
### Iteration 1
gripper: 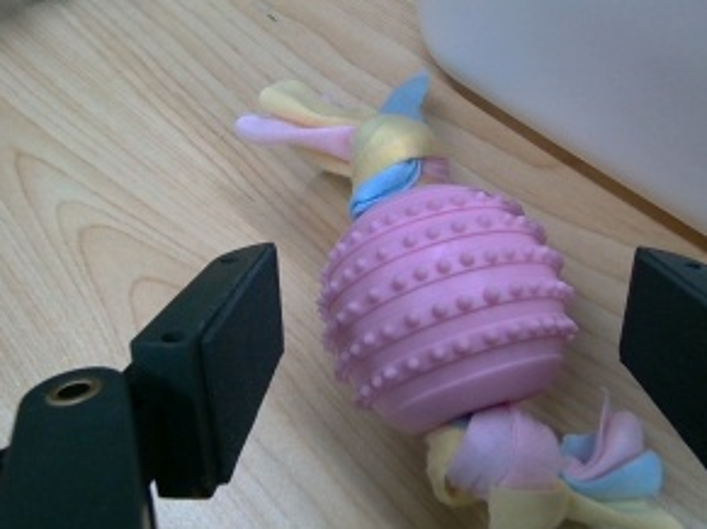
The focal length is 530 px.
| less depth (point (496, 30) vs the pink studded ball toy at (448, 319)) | pink studded ball toy at (448, 319) |

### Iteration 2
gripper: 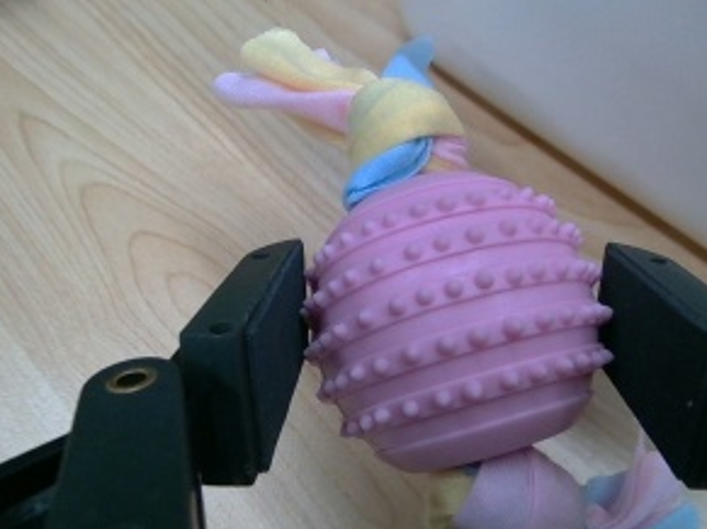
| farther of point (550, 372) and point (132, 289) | point (132, 289) |
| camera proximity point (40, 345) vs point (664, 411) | point (664, 411) |
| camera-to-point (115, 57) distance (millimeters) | 225 |
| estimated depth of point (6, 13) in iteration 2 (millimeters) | 241 |
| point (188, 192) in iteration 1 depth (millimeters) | 184 |
